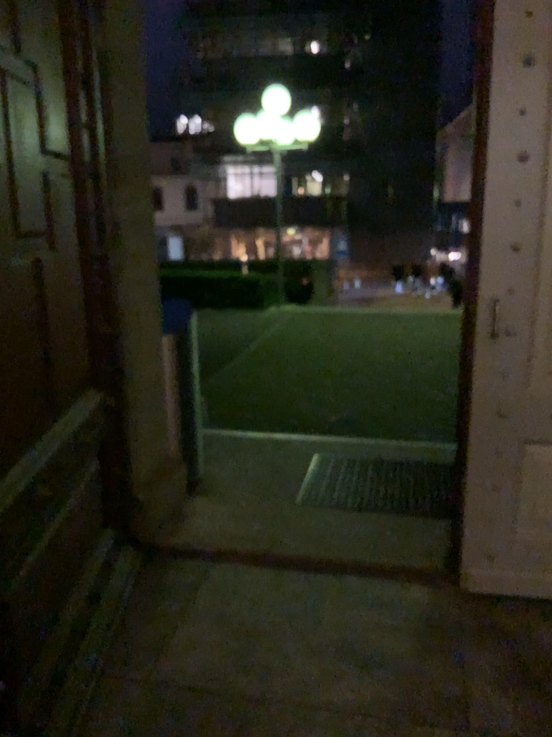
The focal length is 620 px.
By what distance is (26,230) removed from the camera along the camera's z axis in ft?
5.52

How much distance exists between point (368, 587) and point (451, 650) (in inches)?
17.8

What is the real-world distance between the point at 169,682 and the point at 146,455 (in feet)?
3.61

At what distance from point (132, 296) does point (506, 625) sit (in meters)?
1.99

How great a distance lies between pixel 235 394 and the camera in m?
4.88

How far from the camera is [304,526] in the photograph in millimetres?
3051

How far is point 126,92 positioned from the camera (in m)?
2.57

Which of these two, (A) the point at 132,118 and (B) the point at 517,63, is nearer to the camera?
(B) the point at 517,63

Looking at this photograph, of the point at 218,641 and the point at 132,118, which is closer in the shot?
the point at 218,641

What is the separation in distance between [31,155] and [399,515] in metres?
2.33

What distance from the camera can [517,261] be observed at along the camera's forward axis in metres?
2.21

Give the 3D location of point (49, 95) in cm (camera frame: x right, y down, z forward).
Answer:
(-68, -80, 188)

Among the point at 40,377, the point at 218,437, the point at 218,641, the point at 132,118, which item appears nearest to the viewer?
the point at 40,377

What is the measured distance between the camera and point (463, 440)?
2459 millimetres

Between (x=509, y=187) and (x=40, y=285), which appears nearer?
(x=40, y=285)

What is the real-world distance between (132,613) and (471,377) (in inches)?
63.0

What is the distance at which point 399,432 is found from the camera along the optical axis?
4.28 meters

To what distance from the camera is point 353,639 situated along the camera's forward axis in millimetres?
2258

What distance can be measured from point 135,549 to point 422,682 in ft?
4.46

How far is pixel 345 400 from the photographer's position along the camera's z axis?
4.56 meters

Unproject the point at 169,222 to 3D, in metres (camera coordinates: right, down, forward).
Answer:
(-0.52, -0.68, 3.06)

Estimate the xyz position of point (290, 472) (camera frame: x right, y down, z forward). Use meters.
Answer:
(0.09, 0.67, 3.73)

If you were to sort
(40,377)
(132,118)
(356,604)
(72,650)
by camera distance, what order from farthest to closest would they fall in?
(132,118) > (356,604) > (72,650) > (40,377)
